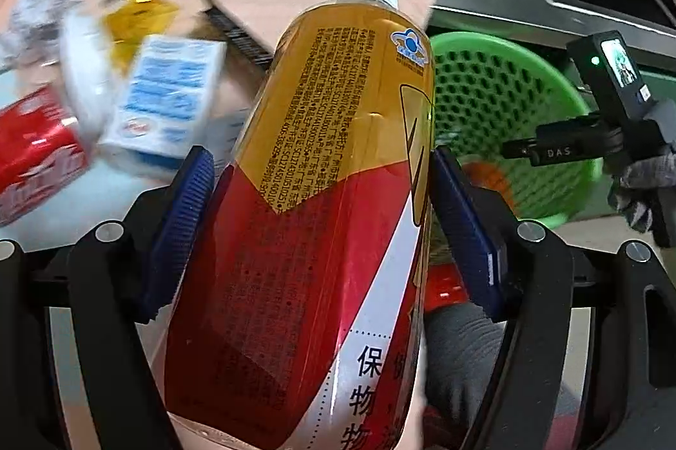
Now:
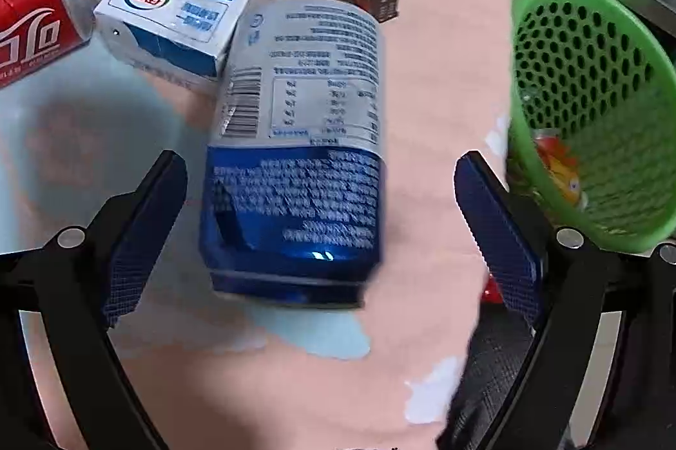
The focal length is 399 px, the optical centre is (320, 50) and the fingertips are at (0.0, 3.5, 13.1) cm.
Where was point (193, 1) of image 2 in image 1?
[167, 125]
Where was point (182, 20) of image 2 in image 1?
[164, 140]
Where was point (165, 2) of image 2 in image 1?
[150, 129]
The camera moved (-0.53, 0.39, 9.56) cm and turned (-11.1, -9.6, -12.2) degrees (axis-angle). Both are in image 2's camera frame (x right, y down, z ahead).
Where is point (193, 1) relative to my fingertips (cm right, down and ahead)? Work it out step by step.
Same point in image 1: (167, 125)
Lens distortion: too large to triangulate
Depth by eye: about 16.8 cm
Right of the camera: about -5.6 cm
Down from the camera: about -2.2 cm
From the fingertips = (right, down, depth) - fingertips = (-5.6, -2.2, 16.8) - (0.0, 3.5, 13.1) = (-5.6, -5.7, 3.7) cm
Between the fingers? no
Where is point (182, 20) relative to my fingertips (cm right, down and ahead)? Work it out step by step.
Same point in image 1: (164, 140)
Lens distortion: too large to triangulate
Depth by eye: about 16.1 cm
Right of the camera: about -5.9 cm
Down from the camera: about -1.3 cm
From the fingertips = (right, down, depth) - fingertips = (-5.9, -1.3, 16.1) - (0.0, 3.5, 13.1) = (-5.9, -4.8, 3.0) cm
Between the fingers? no
